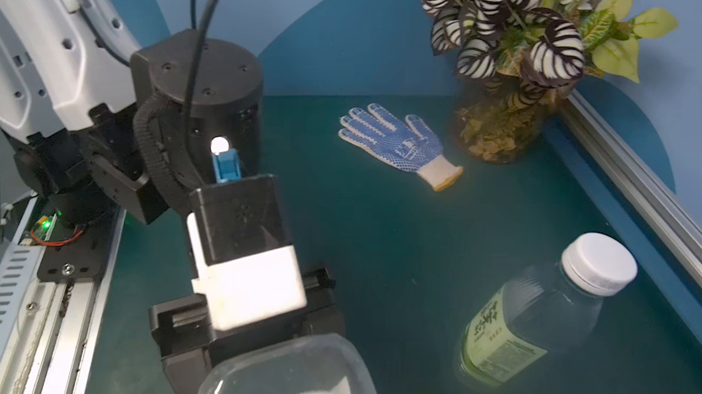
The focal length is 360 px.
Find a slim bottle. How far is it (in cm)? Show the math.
Position in the image: (541, 312)
Edges: (460, 362), (632, 257)
Size in the image = sqrt((632 - 460)**2 + (362 - 257)**2) = 202 px
Real size ~ 17.4 cm
Distance = focal length * real size / size in the image = 360 * 17.4 / 202 = 31.0 cm
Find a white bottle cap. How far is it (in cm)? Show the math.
Position in the image: (599, 265)
Edges: (576, 284), (621, 244)
Size in the image = sqrt((621 - 576)**2 + (284 - 244)**2) = 60 px
Real size ~ 4.4 cm
Distance = focal length * real size / size in the image = 360 * 4.4 / 60 = 26.4 cm
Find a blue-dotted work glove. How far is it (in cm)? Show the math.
Position in the image: (407, 148)
Edges: (349, 111), (461, 172)
Size in the image = sqrt((461 - 349)**2 + (172 - 111)**2) = 128 px
Real size ~ 22.8 cm
Distance = focal length * real size / size in the image = 360 * 22.8 / 128 = 64.1 cm
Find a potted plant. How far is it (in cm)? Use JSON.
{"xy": [512, 4], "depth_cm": 42.2}
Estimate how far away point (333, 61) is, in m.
0.679
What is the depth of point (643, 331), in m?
0.463
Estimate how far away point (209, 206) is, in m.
0.145
